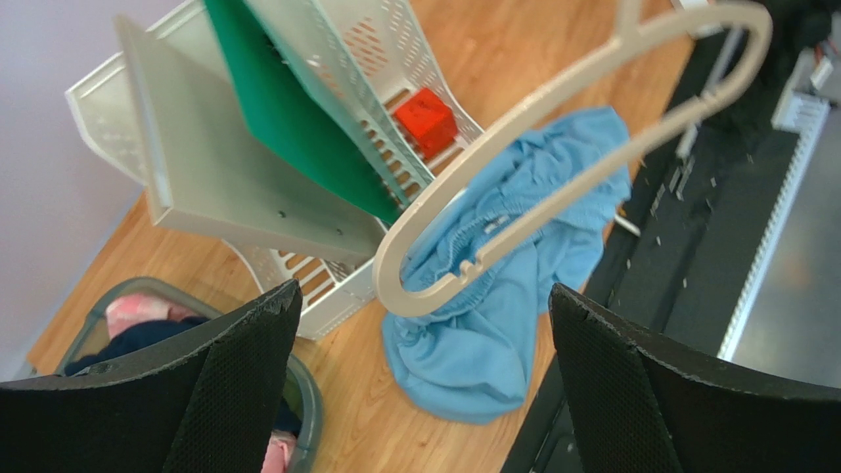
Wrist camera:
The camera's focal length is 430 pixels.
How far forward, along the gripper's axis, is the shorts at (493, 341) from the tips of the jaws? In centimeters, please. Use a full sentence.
The forward distance from the fingertips along the approach axis to the shorts at (493, 341) is 13.3 cm.
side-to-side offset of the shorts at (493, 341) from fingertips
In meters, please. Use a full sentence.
The lateral shift required before the jaws line up with the shorts at (493, 341) is 0.073 m right.
